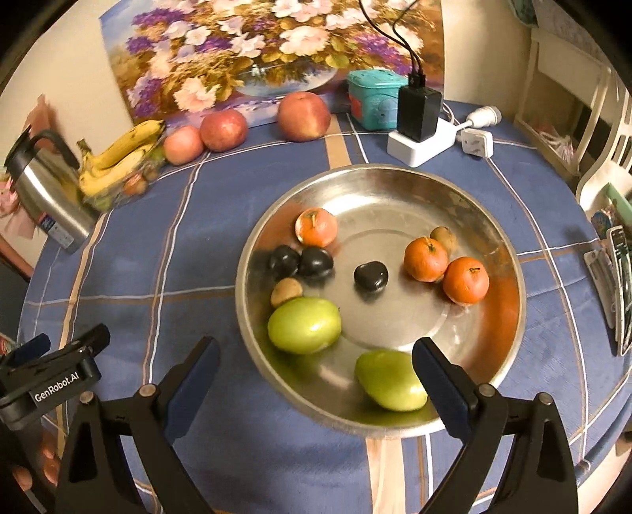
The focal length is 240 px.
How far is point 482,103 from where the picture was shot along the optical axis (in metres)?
0.351

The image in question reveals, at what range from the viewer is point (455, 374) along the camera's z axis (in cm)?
7.3

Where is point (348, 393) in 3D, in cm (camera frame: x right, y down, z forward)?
(2.3, 8.4, 15.2)

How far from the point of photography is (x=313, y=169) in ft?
0.884

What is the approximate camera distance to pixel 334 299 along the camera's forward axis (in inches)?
7.61

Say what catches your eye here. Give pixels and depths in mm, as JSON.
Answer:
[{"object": "round steel dish", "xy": [510, 277], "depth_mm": 152}]

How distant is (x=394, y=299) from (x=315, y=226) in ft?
0.288

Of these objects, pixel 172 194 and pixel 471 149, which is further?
pixel 172 194

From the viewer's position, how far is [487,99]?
1.111 feet

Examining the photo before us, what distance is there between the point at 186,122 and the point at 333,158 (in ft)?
0.956

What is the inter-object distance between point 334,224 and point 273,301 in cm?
8.2

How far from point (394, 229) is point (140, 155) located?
394mm

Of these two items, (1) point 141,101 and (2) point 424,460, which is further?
(1) point 141,101

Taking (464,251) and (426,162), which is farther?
(426,162)

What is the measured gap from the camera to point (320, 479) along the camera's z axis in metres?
0.125

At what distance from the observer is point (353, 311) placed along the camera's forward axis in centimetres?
18.7

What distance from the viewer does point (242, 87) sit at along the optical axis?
300 millimetres

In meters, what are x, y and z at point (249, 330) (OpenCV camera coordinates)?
(-0.044, 0.040, 0.157)
